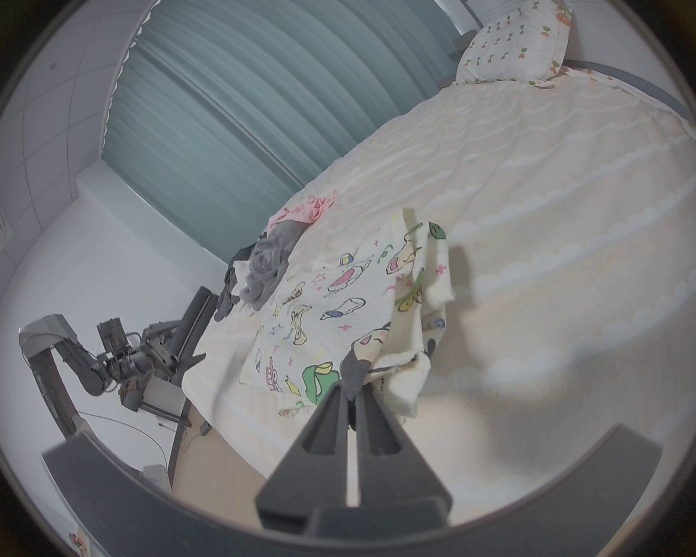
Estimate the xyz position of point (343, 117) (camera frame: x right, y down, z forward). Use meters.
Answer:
(-0.032, -1.156, 1.137)

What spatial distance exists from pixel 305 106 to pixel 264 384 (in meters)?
1.631

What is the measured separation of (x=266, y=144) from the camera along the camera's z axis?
128.6 cm

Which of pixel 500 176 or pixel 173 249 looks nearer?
pixel 500 176

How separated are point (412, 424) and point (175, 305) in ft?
8.631

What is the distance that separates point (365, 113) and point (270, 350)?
155.3 centimetres

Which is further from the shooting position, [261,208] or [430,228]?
[261,208]

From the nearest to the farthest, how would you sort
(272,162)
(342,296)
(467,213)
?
(342,296) → (467,213) → (272,162)

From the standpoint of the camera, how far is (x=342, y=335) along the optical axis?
122 millimetres

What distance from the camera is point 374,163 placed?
54.1cm

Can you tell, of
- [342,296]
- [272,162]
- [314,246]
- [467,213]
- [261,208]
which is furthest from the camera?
[261,208]

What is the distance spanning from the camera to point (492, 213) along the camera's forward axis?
0.566 feet

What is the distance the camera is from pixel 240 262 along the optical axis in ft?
1.876

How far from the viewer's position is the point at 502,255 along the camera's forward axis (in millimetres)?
145

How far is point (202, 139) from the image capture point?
3.940 ft

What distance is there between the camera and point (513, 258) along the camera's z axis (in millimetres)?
136

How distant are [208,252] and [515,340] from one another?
289.9cm

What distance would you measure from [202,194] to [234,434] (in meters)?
2.221

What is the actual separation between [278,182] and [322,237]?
4.720 ft

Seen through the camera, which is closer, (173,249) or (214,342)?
(214,342)

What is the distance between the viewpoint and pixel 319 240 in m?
0.442

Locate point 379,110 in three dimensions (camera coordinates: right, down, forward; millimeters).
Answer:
(224, -1179, 1079)

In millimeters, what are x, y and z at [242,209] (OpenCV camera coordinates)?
(-1074, -707, 1753)
